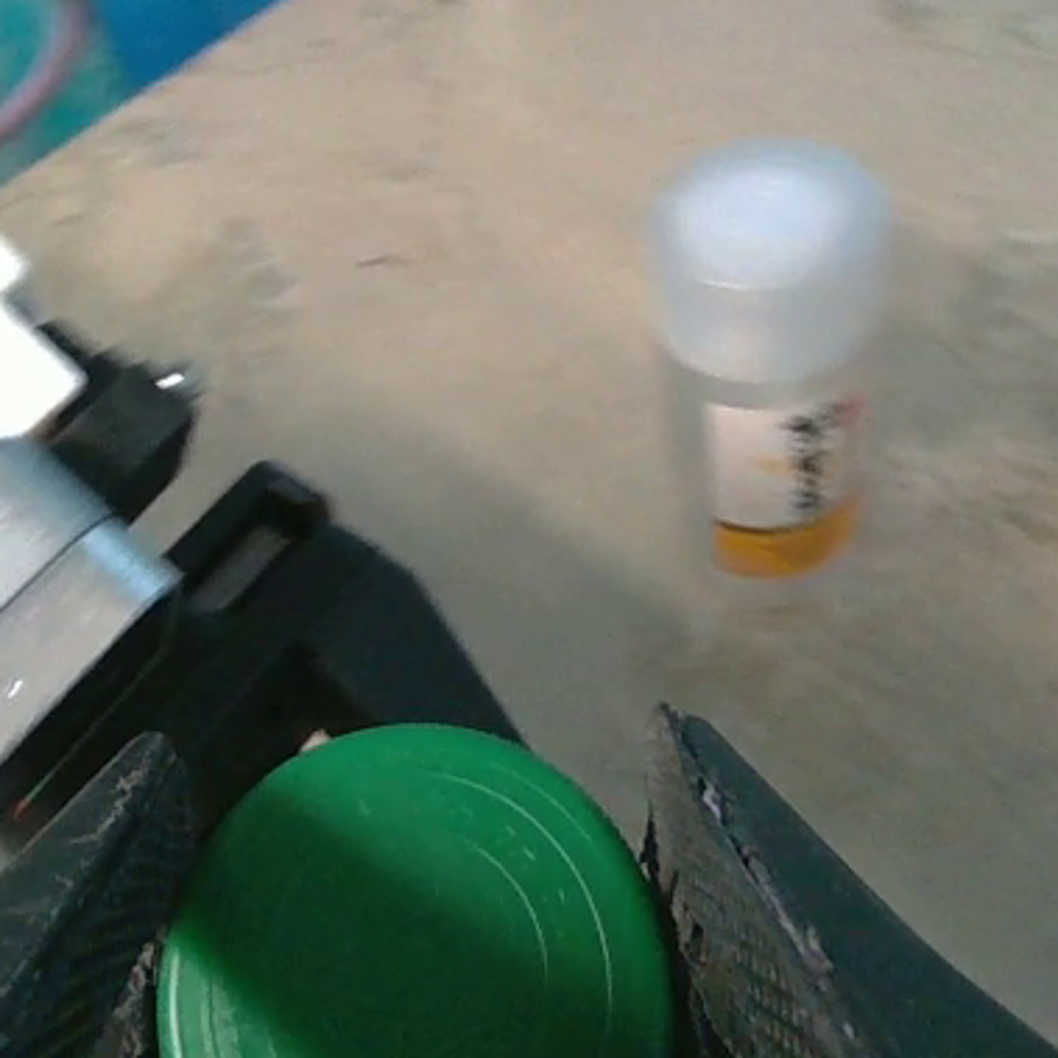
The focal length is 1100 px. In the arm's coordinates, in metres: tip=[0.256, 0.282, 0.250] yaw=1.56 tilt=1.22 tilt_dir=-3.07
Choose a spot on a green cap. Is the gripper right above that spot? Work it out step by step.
Green cap: at (417, 947)
Where the gripper would land: (419, 782)
Offset right in the picture: about 0.001 m
Offset up in the picture: about -0.015 m
Picture right, in the arm's axes = (cos(yaw), sin(yaw)) = (cos(1.56), sin(1.56)) = (0.011, 1.000)
Picture up, in the arm's axes = (-sin(yaw), cos(yaw)) = (-1.000, 0.011)
Move = offset right * picture right + offset up * picture up = 0.001 * (0.011, 1.000) + (-0.015) * (-1.000, 0.011) = (0.015, 0.001) m
New position = tip + move = (0.256, 0.282) + (0.015, 0.001) = (0.271, 0.283) m
Distance to move = sqrt(0.015^2 + 0.001^2) = 0.015 m
Lined up (within 0.02 m)? 0.015 < 0.02, so yes
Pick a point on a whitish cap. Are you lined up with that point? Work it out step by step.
Whitish cap: at (771, 252)
Where the gripper would land: (419, 782)
Offset right in the picture: about 0.064 m
Offset up in the picture: about 0.163 m
Picture right, in the arm's axes = (cos(yaw), sin(yaw)) = (cos(1.56), sin(1.56)) = (0.011, 1.000)
Picture up, in the arm's axes = (-sin(yaw), cos(yaw)) = (-1.000, 0.011)
Move = offset right * picture right + offset up * picture up = 0.064 * (0.011, 1.000) + 0.163 * (-1.000, 0.011) = (-0.162, 0.066) m
New position = tip + move = (0.256, 0.282) + (-0.162, 0.066) = (0.094, 0.348) m
Distance to move = sqrt((-0.162)^2 + 0.066^2) = 0.175 m
Lined up (within 0.02 m)? 0.175 >= 0.02, so no
